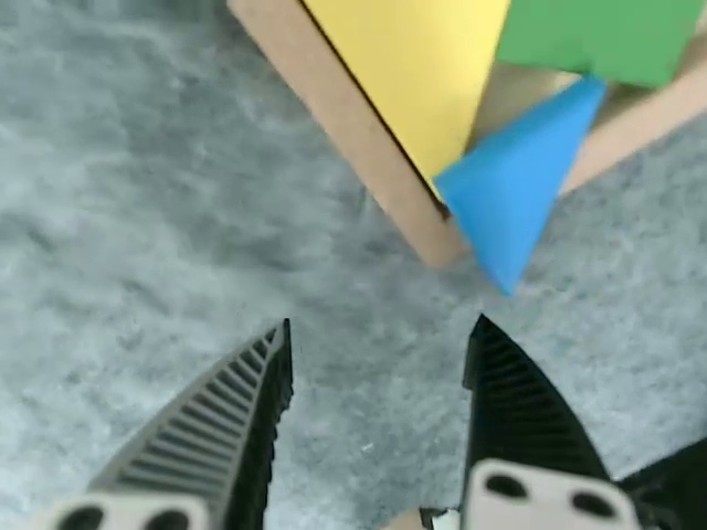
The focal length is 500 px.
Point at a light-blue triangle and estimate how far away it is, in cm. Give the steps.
Pixel: (514, 186)
Opposite edges: (473, 149), (559, 189)
Size in pixels = sqrt((559 - 473)^2 + (189 - 149)^2) = 95 px
Real size ≈ 1.9 cm
Depth = focal length * real size / size in pixels = 500 * 1.9 / 95 = 10.0 cm
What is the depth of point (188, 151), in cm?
10.5
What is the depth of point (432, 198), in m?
0.109
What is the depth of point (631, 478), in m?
0.194
